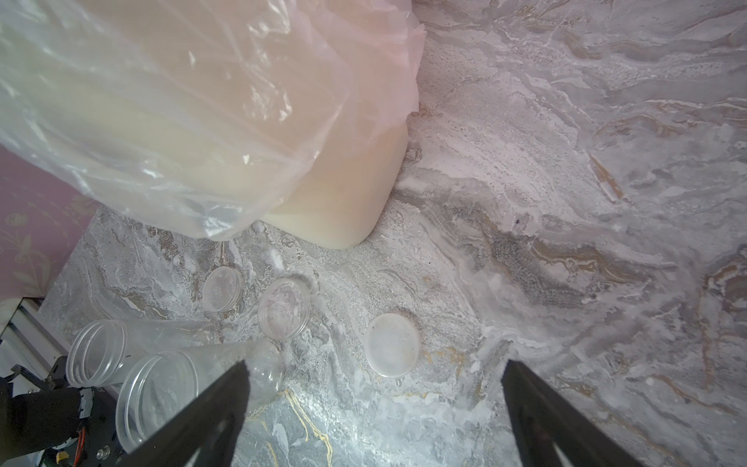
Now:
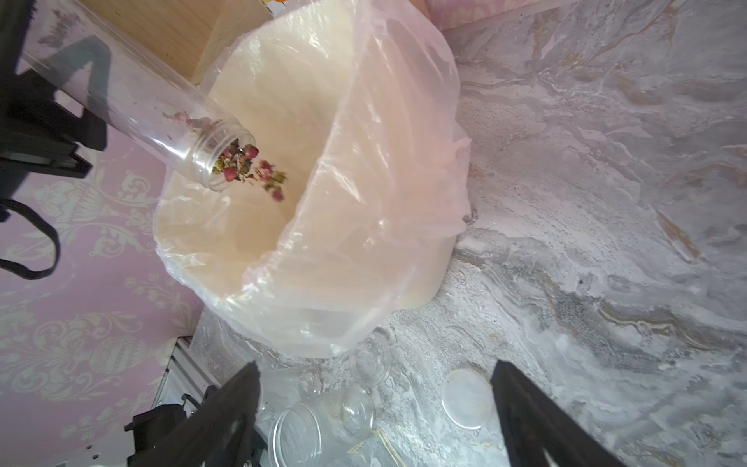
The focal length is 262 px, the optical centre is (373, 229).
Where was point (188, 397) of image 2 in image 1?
[23, 370]
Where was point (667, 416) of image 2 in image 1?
[585, 347]
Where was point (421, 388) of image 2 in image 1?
[342, 339]
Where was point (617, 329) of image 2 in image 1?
[547, 267]
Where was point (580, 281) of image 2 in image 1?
[517, 221]
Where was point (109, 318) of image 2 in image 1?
out of view
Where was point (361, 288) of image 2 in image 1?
[251, 100]
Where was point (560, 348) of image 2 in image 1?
[492, 288]
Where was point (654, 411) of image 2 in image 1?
[574, 344]
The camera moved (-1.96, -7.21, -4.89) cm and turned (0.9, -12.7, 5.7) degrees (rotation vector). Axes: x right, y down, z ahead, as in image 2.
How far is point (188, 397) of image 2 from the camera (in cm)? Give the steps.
In image 1: (23, 370)
Lens distortion: small, but non-square pixels can throw off triangulation
Depth by eye: about 55.7 cm
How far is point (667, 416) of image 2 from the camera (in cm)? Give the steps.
In image 1: (585, 347)
Lens distortion: small, but non-square pixels can throw off triangulation
Depth by eye: about 22.0 cm
